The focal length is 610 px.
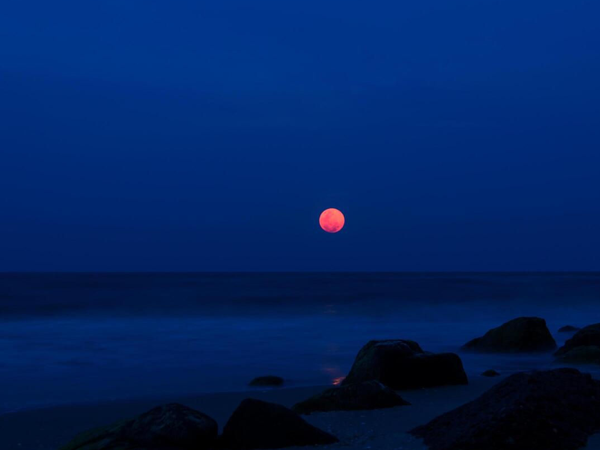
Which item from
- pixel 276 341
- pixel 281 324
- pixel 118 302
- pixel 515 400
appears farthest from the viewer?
pixel 118 302

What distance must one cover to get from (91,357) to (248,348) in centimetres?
424

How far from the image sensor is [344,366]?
43.9 ft

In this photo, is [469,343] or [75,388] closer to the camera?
[75,388]

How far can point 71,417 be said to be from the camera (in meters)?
7.83

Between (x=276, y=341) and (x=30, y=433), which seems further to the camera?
(x=276, y=341)

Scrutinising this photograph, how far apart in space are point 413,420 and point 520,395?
1696mm

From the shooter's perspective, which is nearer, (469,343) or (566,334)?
(469,343)

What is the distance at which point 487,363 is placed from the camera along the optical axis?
12482 mm

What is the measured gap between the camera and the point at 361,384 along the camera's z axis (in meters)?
7.25

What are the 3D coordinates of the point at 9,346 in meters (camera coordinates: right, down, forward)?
(-8.70, 3.65, 18.70)

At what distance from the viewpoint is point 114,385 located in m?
11.3

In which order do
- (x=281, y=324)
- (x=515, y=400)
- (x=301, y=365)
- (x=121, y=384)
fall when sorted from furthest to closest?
(x=281, y=324), (x=301, y=365), (x=121, y=384), (x=515, y=400)

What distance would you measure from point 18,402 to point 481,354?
9652 mm

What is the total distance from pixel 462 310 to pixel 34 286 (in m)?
53.3

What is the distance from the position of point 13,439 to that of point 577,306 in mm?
33816

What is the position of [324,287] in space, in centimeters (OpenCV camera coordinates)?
(284, 705, 6826)

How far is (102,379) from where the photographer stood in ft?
38.9

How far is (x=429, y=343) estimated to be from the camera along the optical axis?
718 inches

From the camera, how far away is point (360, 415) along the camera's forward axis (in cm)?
665

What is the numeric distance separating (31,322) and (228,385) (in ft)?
67.6

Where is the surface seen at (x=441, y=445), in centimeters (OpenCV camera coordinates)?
(113, 177, 479)

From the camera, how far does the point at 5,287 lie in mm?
67120
